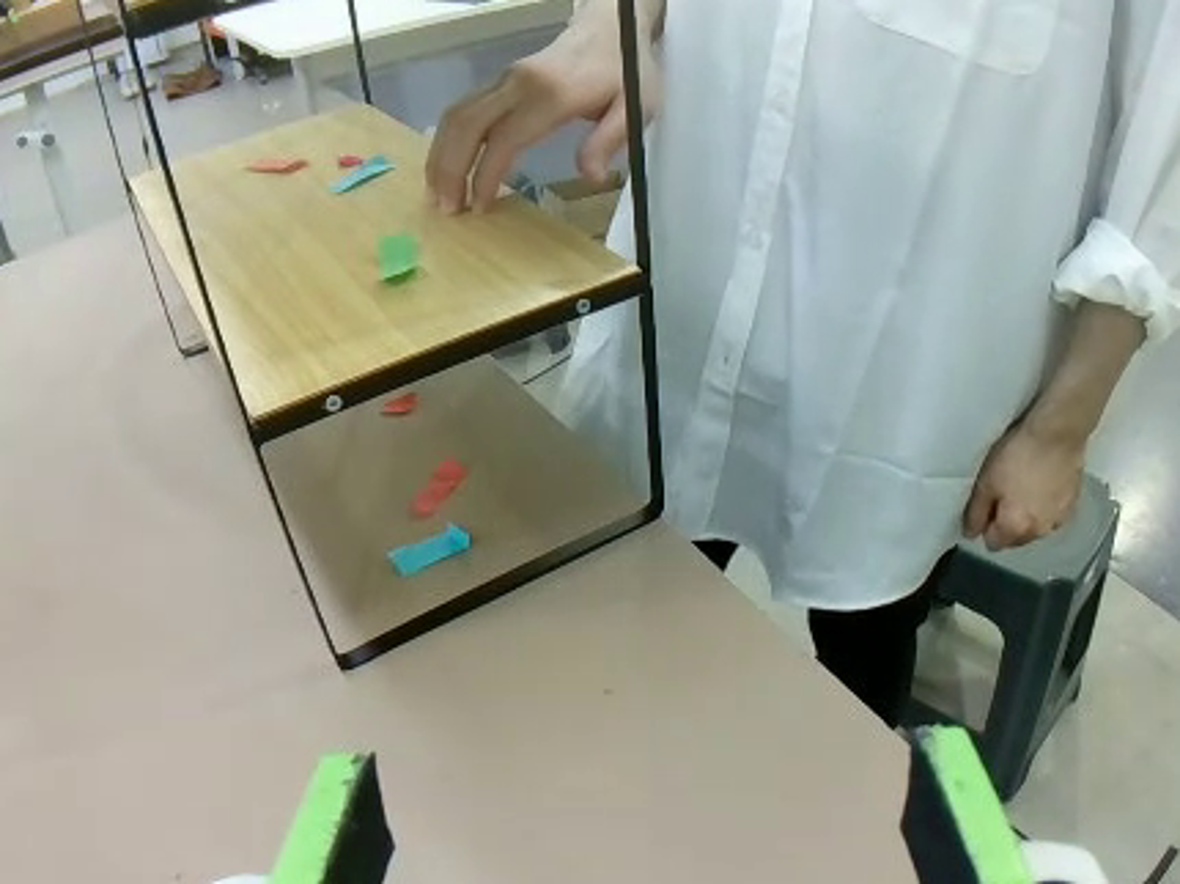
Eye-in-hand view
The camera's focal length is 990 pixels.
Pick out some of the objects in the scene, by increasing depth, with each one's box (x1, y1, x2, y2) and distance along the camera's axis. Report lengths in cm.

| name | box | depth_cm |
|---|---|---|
| green paper scrap | [376, 233, 420, 283] | 50.8 |
| blue paper scrap | [390, 524, 472, 577] | 56.3 |
| red paper scrap | [412, 458, 467, 519] | 62.4 |
| gray plastic stool | [906, 475, 1120, 799] | 111.5 |

